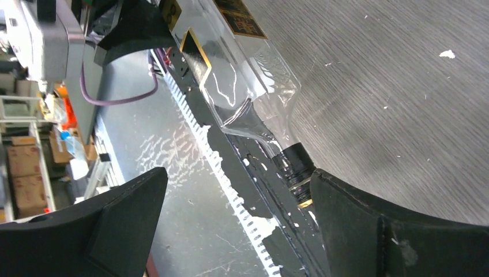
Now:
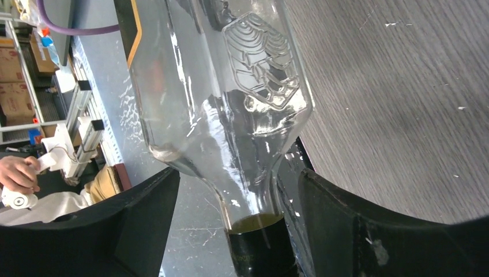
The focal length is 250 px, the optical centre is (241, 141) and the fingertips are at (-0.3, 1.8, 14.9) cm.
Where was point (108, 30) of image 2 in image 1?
[133, 99]
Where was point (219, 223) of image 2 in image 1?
[233, 256]
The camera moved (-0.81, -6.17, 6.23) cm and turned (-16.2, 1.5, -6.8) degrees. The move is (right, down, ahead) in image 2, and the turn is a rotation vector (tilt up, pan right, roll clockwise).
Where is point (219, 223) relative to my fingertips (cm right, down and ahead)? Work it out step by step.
Same point in image 1: (233, 256)
Lens distortion: small
Without the rotation = (233, 256) rotated by (16.2, -1.5, 6.8) degrees = (219, 177)
Shift in y = 177 - 223 = -46 px
Pixels from centre = 177 - 141 = 36 px
Depth = (focal length × move down - pixels from centre × move ahead) / shift = (250 × (-6.17) - 36 × 6.23) / (-46) = (-1542.5 - 224.28) / (-46) = -1766.78 / (-46) = 38.4 cm
Right of the camera = (x - centre x) × depth / focal length = (219 - 241) × 38.4 / 250 = -3.4 cm
Down from the camera = (y - centre y) × depth / focal length = (223 - 141) × 38.4 / 250 = 12.6 cm
From the fingertips = (right, down, depth) - fingertips = (-3.4, 12.6, 38.4) - (-0.3, 1.8, 14.9) = (-3.1, 10.8, 23.5) cm
Would closing now pinch that exact spot? no
